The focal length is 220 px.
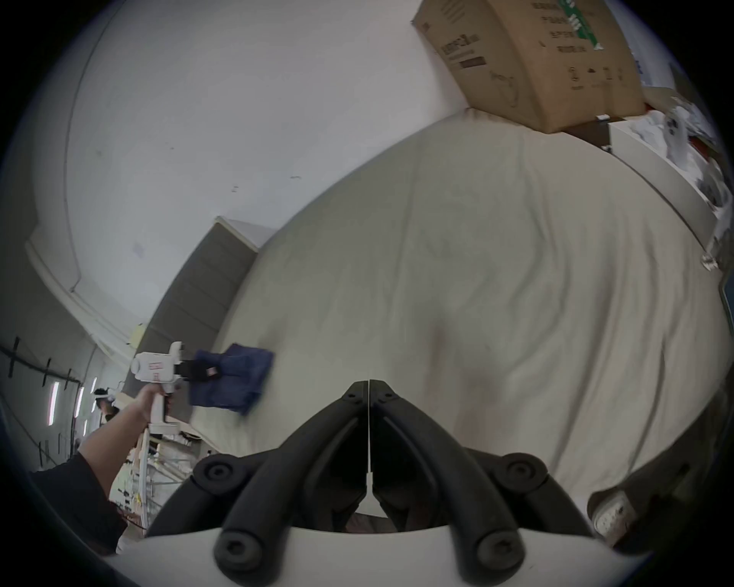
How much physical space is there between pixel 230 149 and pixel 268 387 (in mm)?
1196

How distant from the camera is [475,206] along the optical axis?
0.32 m

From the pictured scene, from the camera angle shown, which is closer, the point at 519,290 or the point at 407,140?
the point at 519,290

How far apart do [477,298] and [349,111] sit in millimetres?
996

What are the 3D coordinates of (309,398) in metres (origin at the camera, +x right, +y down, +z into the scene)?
(-0.091, 0.165, 0.312)

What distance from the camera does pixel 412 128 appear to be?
801 mm

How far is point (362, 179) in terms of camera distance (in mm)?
773

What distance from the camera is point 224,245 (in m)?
1.15

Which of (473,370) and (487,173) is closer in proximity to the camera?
(473,370)

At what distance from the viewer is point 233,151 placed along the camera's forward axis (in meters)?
0.86

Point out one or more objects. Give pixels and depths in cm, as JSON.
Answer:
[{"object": "grey headboard", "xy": [198, 292], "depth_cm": 91.8}, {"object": "shirt", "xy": [235, 377], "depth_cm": 43.6}]

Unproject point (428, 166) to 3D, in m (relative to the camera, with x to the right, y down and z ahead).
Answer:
(0.169, -0.351, 0.515)

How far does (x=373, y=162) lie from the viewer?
861 millimetres

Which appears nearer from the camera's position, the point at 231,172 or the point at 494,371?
the point at 494,371

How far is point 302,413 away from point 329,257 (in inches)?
14.57

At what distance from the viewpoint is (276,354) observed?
440 millimetres

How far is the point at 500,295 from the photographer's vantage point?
222mm

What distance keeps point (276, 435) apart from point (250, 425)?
0.369 ft
